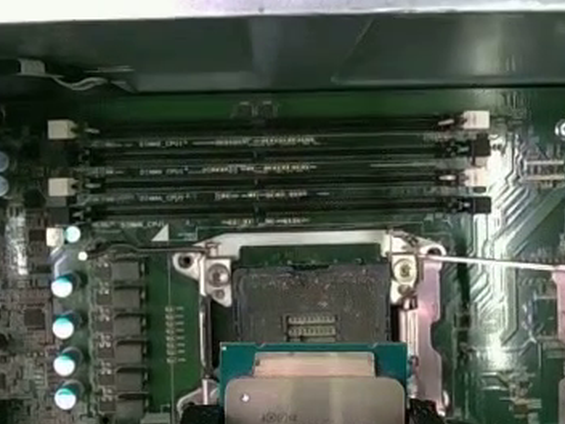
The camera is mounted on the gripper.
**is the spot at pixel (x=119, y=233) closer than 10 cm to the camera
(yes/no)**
no

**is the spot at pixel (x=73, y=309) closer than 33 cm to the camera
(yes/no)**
yes

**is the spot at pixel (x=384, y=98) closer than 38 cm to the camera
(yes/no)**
yes

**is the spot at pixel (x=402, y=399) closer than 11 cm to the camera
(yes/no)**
no

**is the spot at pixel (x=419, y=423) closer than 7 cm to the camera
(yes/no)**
no

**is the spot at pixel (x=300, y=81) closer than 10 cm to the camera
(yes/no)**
no

